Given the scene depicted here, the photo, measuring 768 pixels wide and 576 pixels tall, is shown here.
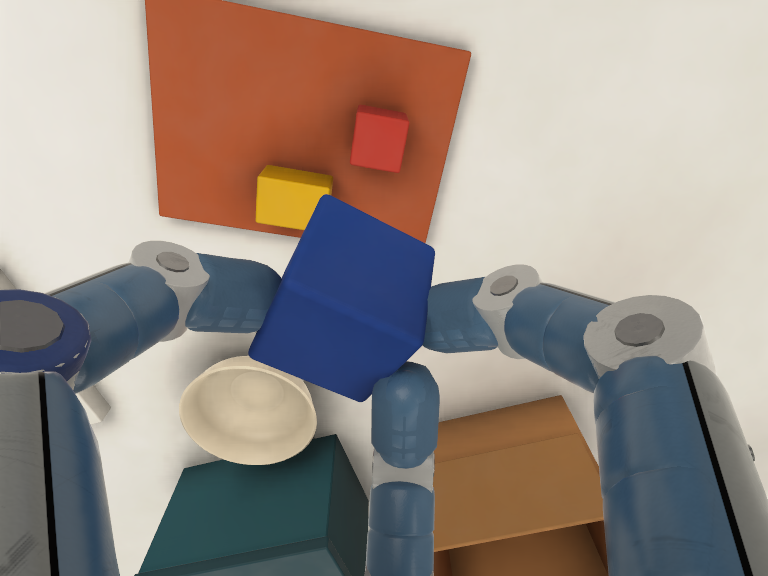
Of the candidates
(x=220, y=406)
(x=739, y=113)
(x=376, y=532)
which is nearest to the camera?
(x=376, y=532)

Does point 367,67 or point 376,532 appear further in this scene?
point 367,67

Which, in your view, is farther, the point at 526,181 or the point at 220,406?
the point at 220,406

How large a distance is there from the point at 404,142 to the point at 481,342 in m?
0.23

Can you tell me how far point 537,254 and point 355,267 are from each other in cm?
32.9

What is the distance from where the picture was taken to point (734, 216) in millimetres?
390

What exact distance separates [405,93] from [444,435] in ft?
1.12

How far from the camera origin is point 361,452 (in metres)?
0.53

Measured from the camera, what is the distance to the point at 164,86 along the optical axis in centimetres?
32.0

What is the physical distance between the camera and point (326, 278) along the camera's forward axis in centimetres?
10.4

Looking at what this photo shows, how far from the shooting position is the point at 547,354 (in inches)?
3.47

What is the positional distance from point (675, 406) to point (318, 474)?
0.45 meters

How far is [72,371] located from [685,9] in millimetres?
410

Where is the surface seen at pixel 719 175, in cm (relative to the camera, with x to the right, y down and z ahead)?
(27.6, -9.3, 37.2)

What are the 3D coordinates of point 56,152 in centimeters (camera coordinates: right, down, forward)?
(-25.5, -10.6, 35.2)

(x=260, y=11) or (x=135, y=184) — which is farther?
(x=135, y=184)

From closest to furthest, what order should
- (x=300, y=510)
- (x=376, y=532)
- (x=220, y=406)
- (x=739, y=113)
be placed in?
1. (x=376, y=532)
2. (x=739, y=113)
3. (x=300, y=510)
4. (x=220, y=406)

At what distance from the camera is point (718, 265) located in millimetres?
413

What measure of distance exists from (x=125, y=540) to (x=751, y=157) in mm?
810

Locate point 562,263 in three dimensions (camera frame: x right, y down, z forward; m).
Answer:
(0.162, -0.022, 0.409)

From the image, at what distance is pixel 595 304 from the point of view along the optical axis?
8.5 centimetres

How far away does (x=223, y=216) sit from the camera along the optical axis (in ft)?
1.21

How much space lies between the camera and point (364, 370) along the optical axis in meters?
0.12
